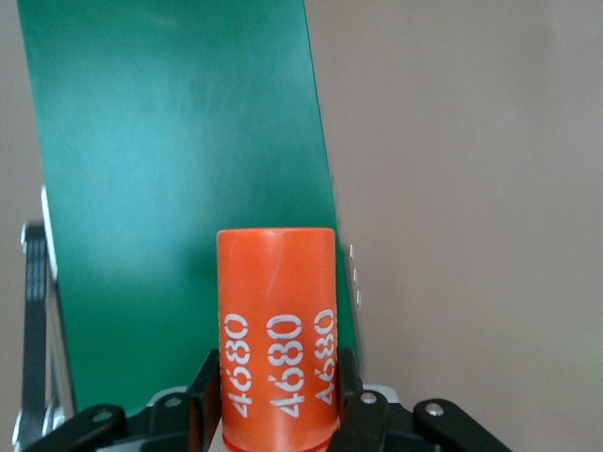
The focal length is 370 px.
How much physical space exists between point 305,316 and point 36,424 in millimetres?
161

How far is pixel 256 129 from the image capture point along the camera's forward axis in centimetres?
20.6

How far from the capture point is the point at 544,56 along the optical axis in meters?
0.331

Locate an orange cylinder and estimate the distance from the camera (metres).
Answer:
(275, 331), 0.125 metres

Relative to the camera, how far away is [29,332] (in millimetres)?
191

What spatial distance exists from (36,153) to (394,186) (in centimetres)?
26.3

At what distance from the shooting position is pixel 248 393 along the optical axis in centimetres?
12.7

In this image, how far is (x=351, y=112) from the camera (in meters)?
0.294

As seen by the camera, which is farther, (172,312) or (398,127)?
(398,127)

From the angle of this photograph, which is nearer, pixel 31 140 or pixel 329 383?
pixel 329 383

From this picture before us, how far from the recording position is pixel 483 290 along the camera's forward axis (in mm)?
309

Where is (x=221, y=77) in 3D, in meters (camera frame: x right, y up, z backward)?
(-0.046, 0.085, -0.203)

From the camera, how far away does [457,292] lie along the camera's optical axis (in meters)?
0.304

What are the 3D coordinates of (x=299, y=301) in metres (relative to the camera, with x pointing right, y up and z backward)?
(-0.002, -0.025, -0.127)

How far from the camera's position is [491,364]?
30.7 centimetres

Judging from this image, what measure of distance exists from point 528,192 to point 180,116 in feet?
0.968

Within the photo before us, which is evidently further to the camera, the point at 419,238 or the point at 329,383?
the point at 419,238

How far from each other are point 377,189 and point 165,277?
177 millimetres
